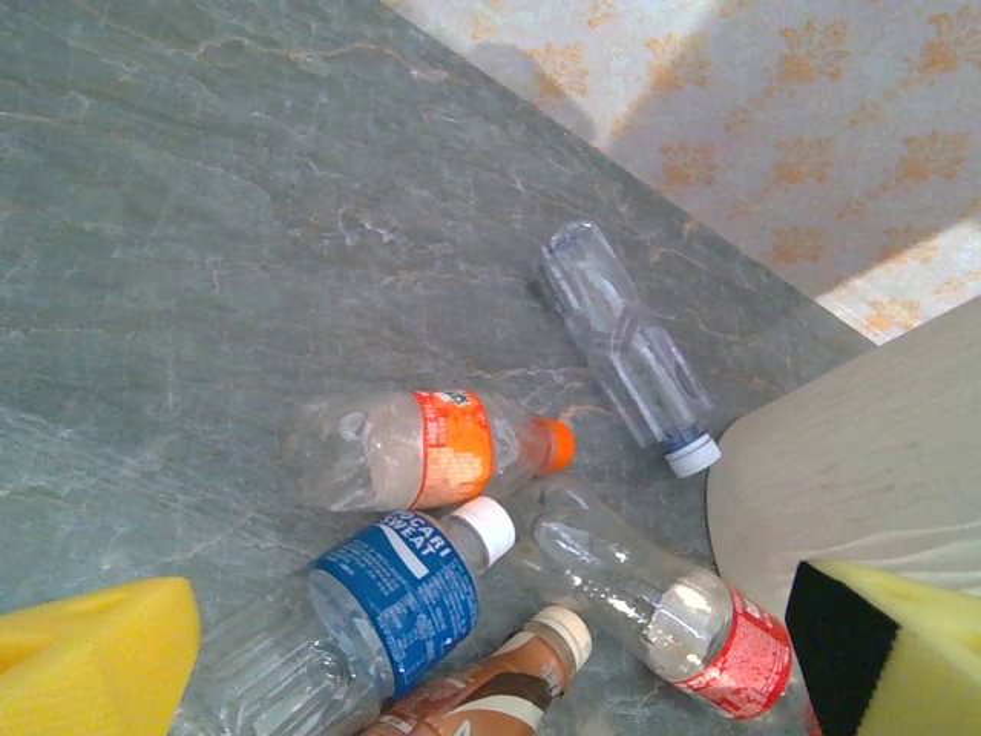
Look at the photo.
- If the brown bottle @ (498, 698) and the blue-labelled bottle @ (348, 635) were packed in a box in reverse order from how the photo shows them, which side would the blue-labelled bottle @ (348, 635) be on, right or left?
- right
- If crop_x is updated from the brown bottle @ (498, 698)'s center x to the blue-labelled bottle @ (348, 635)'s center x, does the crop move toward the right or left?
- left
